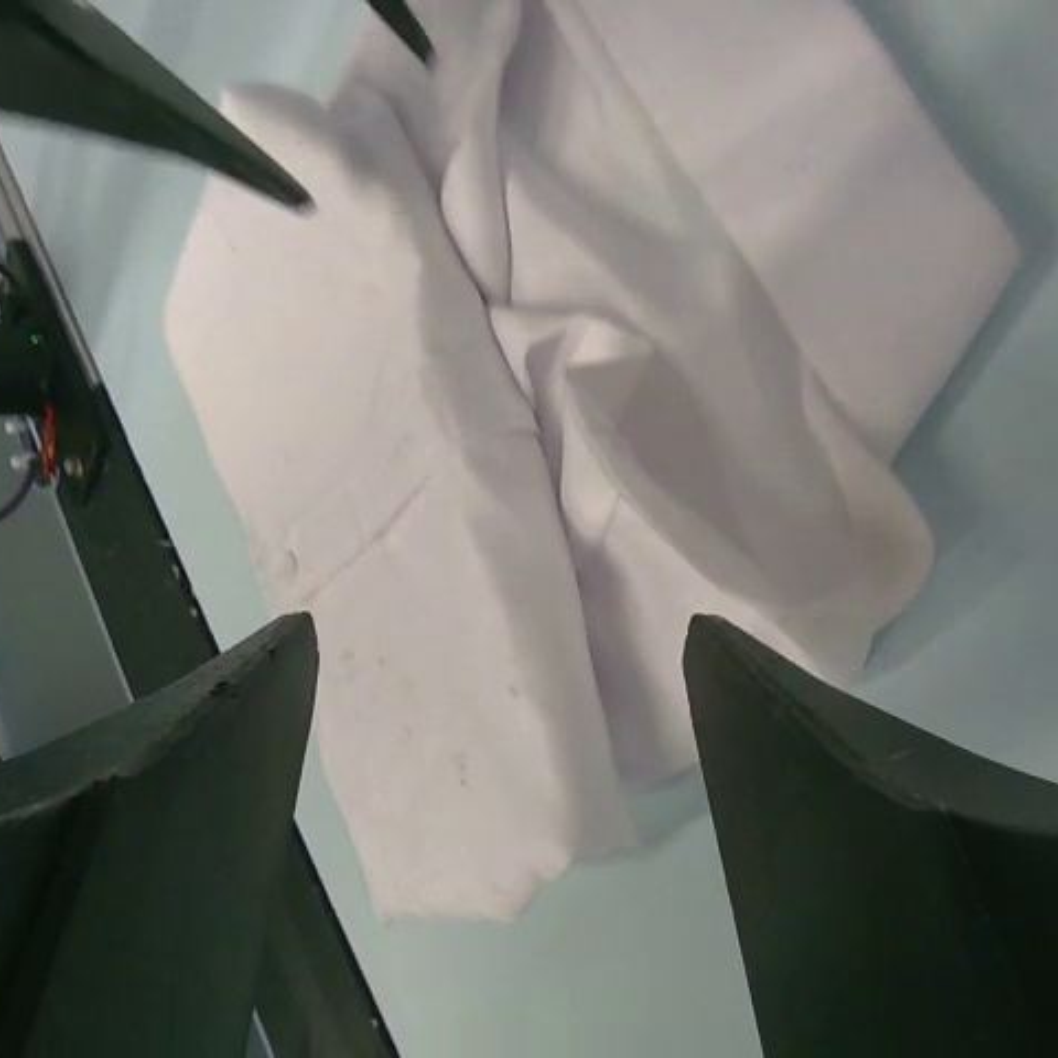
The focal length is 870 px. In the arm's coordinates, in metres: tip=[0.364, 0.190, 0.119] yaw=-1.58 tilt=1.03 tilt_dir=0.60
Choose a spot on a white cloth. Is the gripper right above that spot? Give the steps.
White cloth: pixel (732, 254)
Where the gripper would land: (729, 579)
Error right in the picture: about -0.004 m
Error up in the picture: about 0.076 m
Picture right, in the arm's axes = (cos(yaw), sin(yaw)) = (cos(-1.58), sin(-1.58)) = (-0.009, -1.000)
Picture up, in the arm's axes = (-sin(yaw), cos(yaw)) = (1.000, -0.009)
Move = error right * picture right + error up * picture up = -0.004 * (-0.009, -1.000) + 0.076 * (1.000, -0.009) = (0.076, 0.003) m
Target = tip + move = (0.364, 0.190) + (0.076, 0.003) = (0.440, 0.193) m
Length of the move = sqrt(0.076^2 + 0.003^2) = 0.076 m
Lined up (within 0.02 m)? 0.076 >= 0.02, so no
